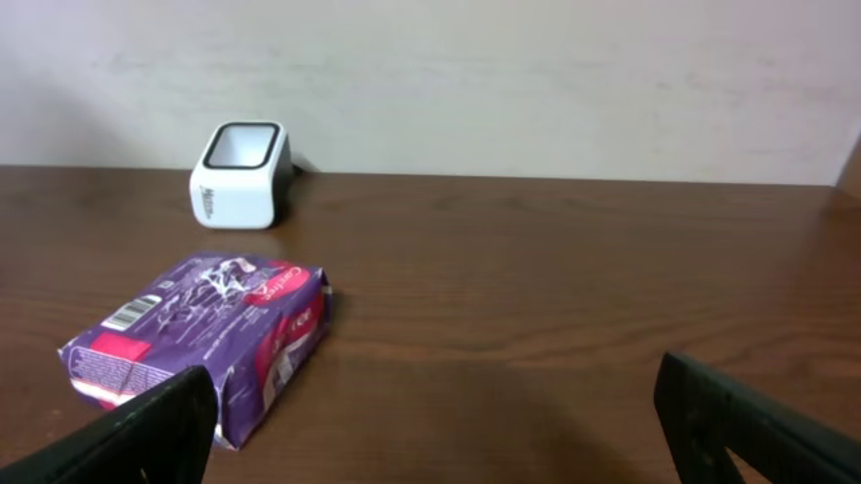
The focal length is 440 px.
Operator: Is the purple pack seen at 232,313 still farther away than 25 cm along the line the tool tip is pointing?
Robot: Nope
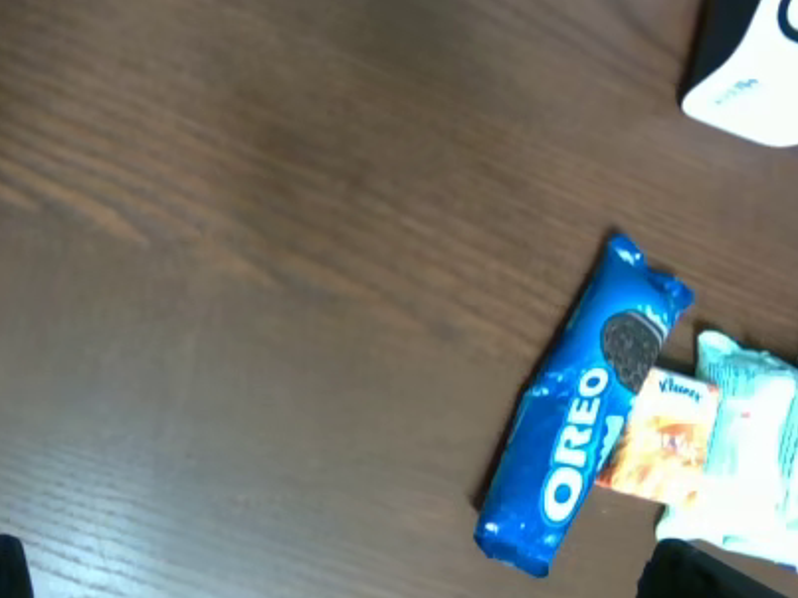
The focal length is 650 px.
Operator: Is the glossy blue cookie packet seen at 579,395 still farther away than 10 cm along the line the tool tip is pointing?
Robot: Yep
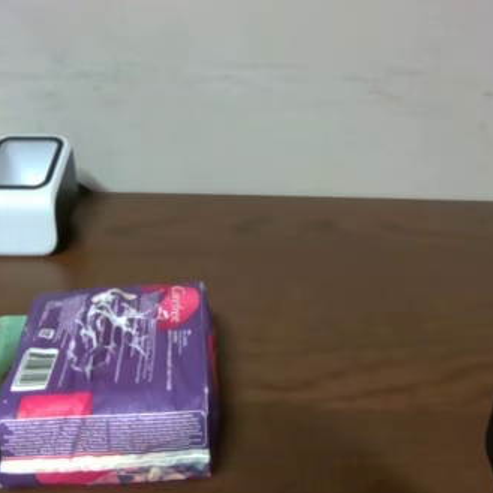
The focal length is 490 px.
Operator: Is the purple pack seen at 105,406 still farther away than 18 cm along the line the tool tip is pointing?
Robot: Nope
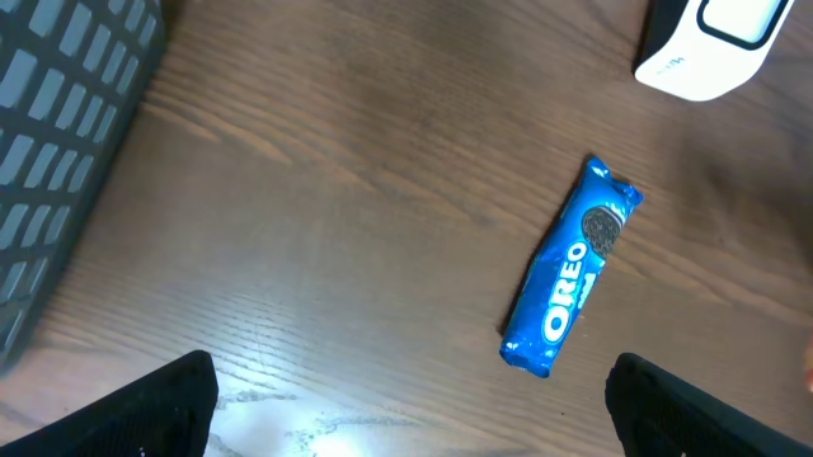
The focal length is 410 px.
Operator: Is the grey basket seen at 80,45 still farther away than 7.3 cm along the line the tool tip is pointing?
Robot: Yep
